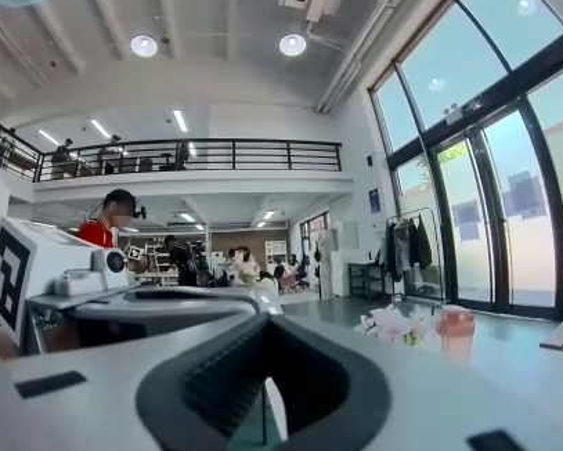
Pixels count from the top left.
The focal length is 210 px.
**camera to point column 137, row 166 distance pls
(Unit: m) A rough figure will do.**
3.9

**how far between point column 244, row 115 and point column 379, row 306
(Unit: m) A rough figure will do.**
4.9

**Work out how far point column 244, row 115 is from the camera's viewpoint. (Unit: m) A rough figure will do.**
4.6

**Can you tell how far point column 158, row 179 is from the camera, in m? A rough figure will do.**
3.7

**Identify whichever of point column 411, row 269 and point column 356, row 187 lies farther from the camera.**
point column 356, row 187

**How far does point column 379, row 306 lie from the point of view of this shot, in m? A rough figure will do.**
3.2

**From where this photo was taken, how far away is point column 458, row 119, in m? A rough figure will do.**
2.2

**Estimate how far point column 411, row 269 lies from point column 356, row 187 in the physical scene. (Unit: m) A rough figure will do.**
2.1

